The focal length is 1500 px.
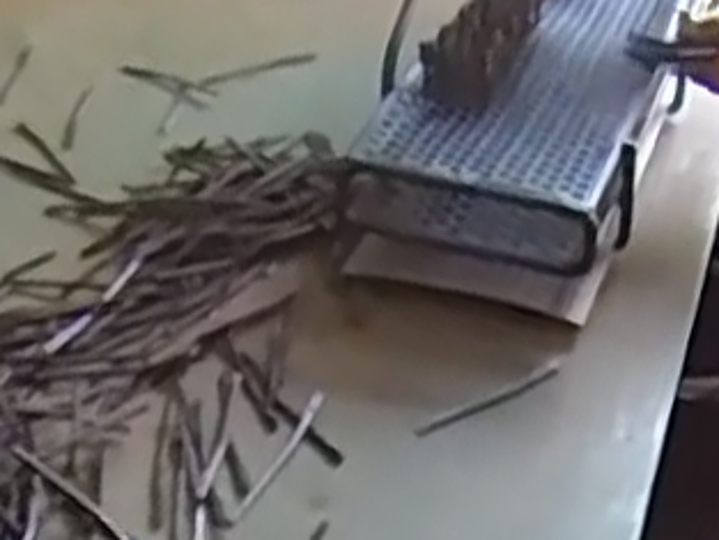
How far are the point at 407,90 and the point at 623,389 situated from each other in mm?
229

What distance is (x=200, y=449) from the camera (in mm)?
752

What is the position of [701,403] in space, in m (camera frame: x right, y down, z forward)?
(0.214, 0.083, 0.942)

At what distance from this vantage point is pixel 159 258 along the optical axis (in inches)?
35.06

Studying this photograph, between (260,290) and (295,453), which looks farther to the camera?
(260,290)

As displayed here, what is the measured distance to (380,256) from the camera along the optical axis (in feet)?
2.865

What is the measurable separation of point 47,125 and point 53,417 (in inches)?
13.74

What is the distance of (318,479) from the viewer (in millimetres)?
737

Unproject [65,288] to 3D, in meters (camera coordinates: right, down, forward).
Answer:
(-0.170, 0.010, 0.874)

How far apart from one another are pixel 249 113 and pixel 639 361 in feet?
1.377

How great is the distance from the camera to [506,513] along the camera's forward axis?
2.383ft

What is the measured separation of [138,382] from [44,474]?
0.274 ft

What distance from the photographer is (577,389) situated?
2.676ft

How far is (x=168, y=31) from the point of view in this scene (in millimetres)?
1232

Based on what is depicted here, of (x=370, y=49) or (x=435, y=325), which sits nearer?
(x=435, y=325)

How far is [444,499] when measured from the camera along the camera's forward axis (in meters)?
0.728

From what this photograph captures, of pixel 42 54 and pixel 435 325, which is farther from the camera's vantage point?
pixel 42 54

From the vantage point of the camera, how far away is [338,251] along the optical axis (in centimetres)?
90.8

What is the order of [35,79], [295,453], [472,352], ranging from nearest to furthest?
[295,453] → [472,352] → [35,79]

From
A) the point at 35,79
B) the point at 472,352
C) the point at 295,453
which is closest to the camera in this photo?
the point at 295,453

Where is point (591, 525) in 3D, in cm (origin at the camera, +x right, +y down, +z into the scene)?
(11.0, 12.1, 72.3)

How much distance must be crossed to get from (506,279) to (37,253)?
0.945 feet

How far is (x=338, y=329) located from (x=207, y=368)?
89mm
